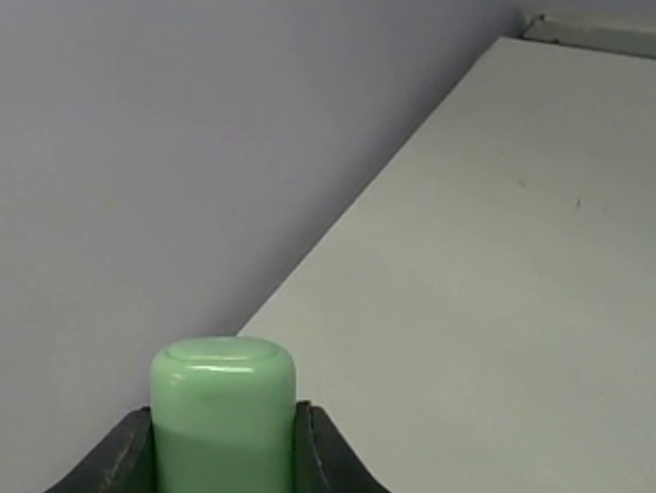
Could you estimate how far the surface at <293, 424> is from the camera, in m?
0.136

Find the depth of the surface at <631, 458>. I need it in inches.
18.0

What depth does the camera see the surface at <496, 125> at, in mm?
683

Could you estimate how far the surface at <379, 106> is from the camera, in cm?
71.3

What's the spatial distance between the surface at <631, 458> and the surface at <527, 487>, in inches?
2.3

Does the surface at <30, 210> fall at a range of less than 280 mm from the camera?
nope

